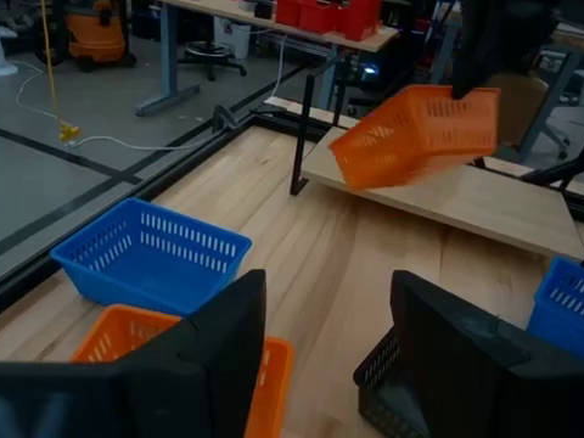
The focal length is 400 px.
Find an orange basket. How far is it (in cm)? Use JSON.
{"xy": [425, 133], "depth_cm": 34.1}
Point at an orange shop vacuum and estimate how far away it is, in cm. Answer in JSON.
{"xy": [86, 22], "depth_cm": 319.7}
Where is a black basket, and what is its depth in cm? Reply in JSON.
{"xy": [389, 411], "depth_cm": 29.0}
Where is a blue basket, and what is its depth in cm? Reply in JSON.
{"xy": [149, 259], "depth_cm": 43.7}
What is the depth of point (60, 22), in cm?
320.4
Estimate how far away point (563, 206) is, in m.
0.606
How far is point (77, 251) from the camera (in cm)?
37.7
